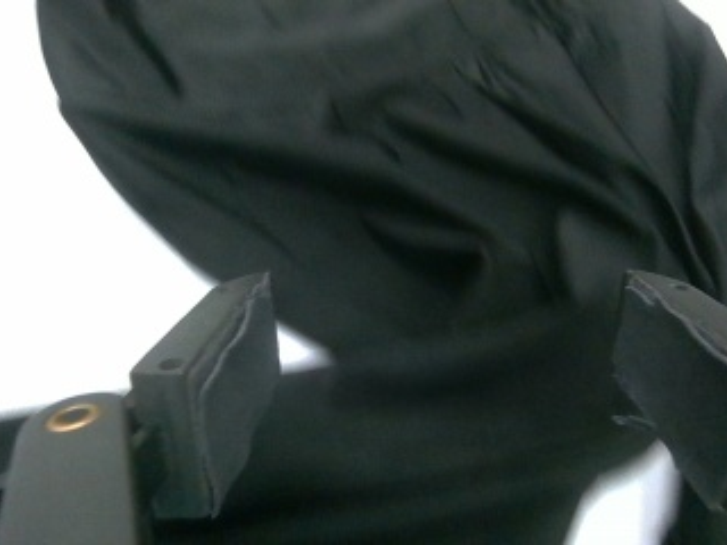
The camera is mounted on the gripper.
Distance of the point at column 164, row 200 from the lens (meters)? 0.164m
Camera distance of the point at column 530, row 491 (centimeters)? 12.1cm
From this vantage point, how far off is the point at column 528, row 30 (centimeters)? 26.0cm
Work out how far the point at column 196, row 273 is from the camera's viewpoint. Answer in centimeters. 15.7cm
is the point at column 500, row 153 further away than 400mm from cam nope
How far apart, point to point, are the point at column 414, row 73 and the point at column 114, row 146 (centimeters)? 12.9cm
